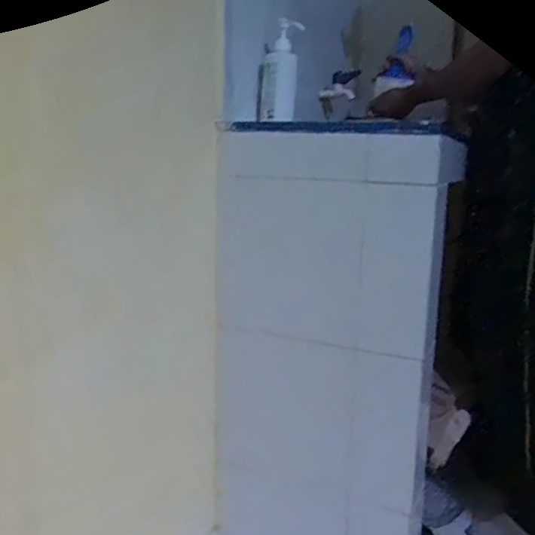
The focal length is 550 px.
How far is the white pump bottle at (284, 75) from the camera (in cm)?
112.1
